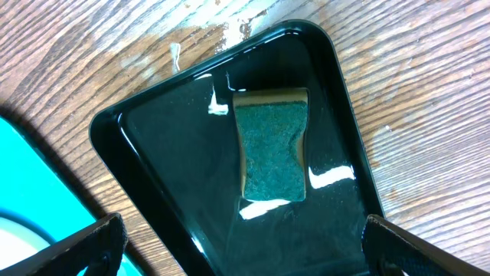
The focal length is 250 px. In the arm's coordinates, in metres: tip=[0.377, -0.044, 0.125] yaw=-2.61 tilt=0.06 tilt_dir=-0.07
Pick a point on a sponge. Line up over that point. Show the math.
Sponge: pixel (269, 149)
Where the gripper would land: (249, 131)
Error right in the picture ≈ 0.016 m
Error up in the picture ≈ -0.015 m
Picture right, in the arm's axes = (cos(yaw), sin(yaw)) = (cos(-2.61), sin(-2.61)) = (-0.862, -0.507)
Picture up, in the arm's axes = (-sin(yaw), cos(yaw)) = (0.507, -0.862)
Move = error right × picture right + error up × picture up = 0.016 × (-0.862, -0.507) + (-0.015) × (0.507, -0.862) = (-0.021, 0.005) m
Target = tip + move = (0.377, -0.044) + (-0.021, 0.005) = (0.356, -0.039) m
Distance to move = √((-0.021)² + 0.005²) = 0.022 m
Lined up already (within 0.02 m)? 0.022 ≥ 0.02, so no
